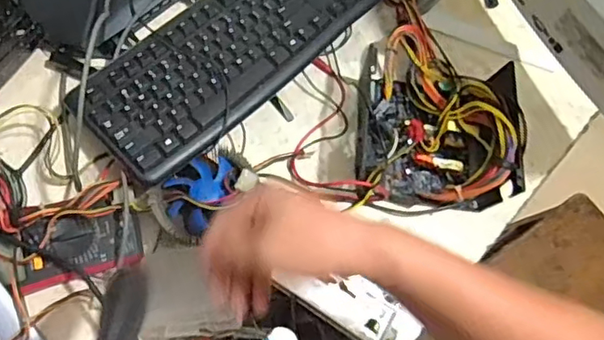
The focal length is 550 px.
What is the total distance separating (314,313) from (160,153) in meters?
0.216

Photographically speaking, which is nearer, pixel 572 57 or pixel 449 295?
pixel 449 295

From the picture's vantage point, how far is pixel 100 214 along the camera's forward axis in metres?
0.542

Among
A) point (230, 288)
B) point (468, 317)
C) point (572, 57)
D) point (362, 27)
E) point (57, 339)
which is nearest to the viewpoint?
point (468, 317)

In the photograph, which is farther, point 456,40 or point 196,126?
point 456,40

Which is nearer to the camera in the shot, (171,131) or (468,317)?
(468,317)

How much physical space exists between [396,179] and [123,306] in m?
0.368

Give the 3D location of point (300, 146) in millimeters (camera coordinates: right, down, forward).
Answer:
(-4, -27, 646)

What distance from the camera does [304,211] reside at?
37.2cm

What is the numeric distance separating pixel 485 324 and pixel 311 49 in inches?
14.48

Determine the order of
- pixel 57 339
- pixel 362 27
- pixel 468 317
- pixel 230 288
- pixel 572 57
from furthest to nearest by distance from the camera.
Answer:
pixel 362 27 → pixel 572 57 → pixel 57 339 → pixel 230 288 → pixel 468 317

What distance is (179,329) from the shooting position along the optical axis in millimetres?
505

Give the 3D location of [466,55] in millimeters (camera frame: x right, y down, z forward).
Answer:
(206, -147, 739)

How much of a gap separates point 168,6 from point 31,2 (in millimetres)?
165

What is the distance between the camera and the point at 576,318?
365 mm

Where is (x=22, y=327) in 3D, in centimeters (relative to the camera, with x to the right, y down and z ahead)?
(-26.7, 15.1, 50.5)

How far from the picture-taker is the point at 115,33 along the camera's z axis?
0.610m

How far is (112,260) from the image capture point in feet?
1.783

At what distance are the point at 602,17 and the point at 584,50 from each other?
0.184ft

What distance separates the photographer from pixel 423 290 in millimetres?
366

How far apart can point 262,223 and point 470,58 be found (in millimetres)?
464

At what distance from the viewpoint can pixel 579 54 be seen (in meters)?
0.619

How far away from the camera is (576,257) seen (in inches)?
43.63
